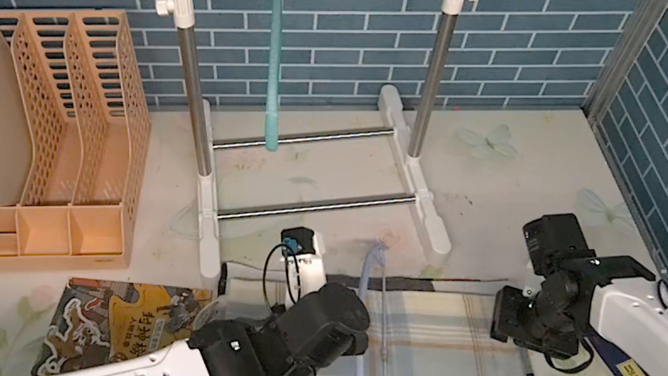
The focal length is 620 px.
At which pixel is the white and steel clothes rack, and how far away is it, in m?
(247, 174), 1.139 m
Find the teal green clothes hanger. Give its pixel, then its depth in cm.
(272, 129), 74.3 cm
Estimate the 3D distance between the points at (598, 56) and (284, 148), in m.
0.623
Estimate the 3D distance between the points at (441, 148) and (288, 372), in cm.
72.7
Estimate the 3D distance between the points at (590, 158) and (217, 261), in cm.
74.6
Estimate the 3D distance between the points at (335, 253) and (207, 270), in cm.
21.9
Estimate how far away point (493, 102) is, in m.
1.275
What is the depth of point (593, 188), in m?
1.122
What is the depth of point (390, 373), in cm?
87.0
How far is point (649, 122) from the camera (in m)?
1.109
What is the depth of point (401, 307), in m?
0.938
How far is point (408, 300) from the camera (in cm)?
94.1
